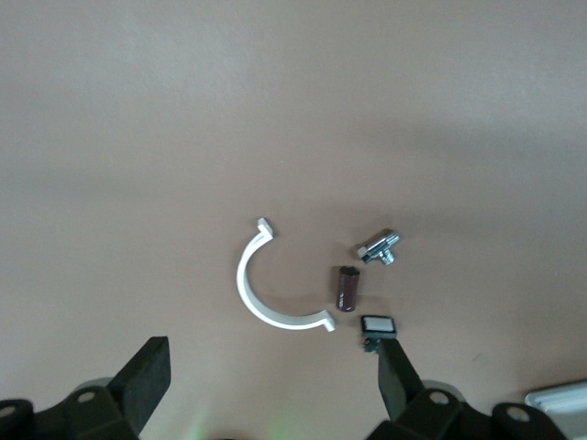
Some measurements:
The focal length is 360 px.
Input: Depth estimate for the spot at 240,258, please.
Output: 52.0 centimetres.
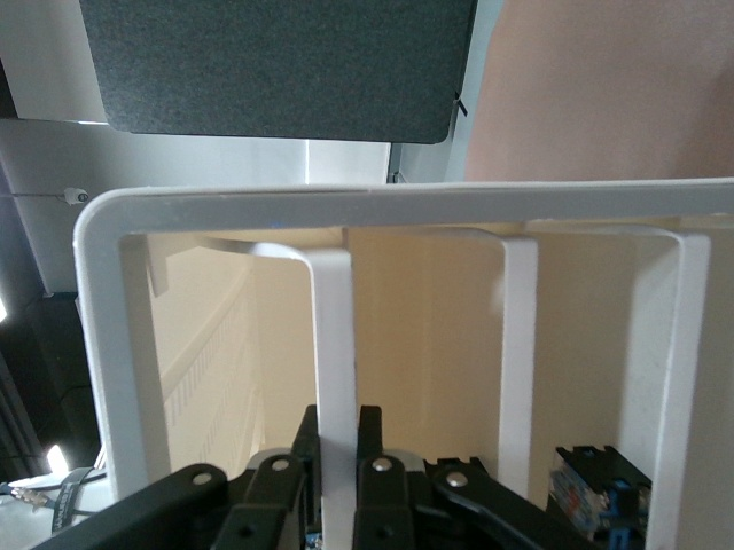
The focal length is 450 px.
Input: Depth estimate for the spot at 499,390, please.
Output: 16.9 centimetres.
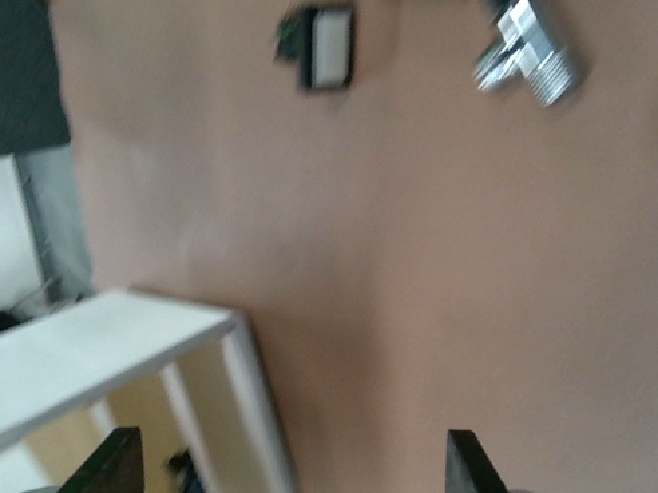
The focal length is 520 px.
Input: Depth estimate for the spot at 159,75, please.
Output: 50.8 centimetres.
